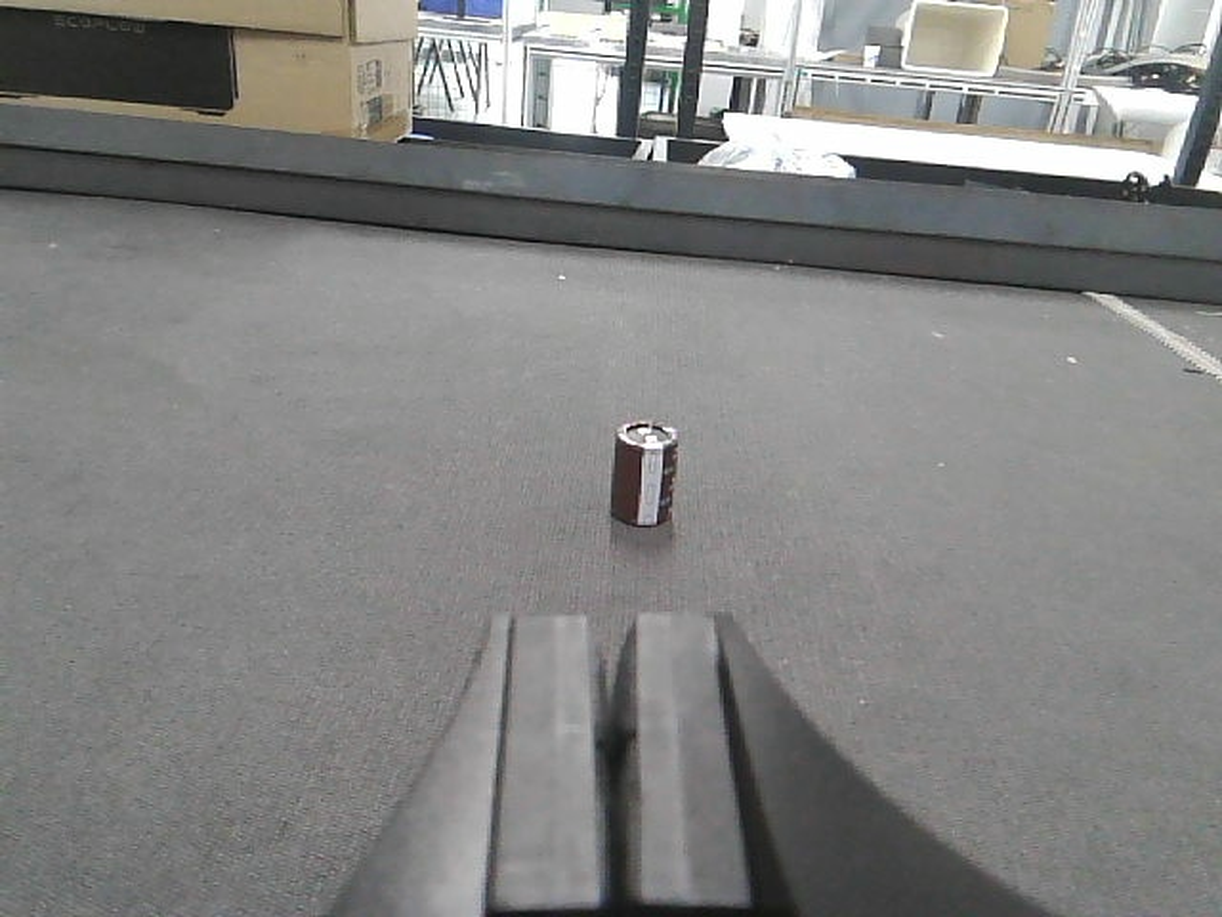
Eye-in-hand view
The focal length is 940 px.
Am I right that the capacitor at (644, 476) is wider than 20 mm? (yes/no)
Yes
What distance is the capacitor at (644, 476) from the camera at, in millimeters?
436 mm
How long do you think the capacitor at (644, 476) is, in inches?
2.0 in
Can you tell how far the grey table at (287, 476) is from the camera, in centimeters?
46.9 cm
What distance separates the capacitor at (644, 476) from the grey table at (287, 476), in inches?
7.0 in
